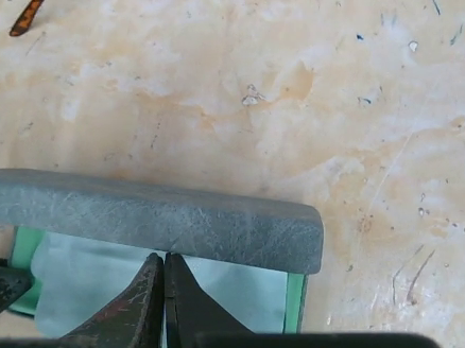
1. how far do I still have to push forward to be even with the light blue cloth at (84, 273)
4.0cm
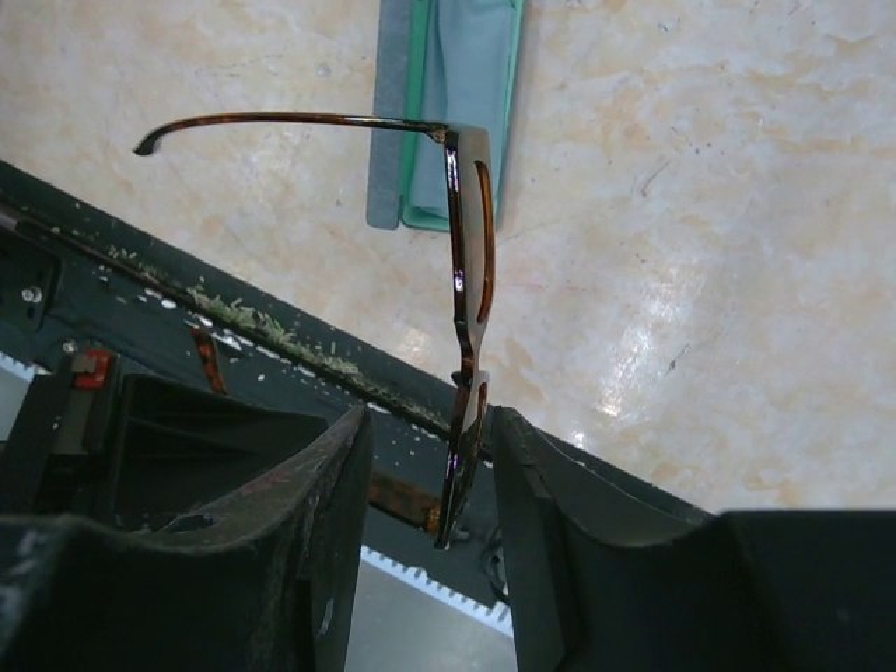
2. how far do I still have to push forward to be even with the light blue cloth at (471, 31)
29.5cm
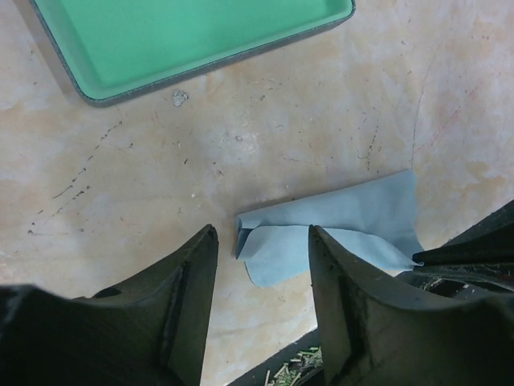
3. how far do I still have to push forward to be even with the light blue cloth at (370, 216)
4.4cm
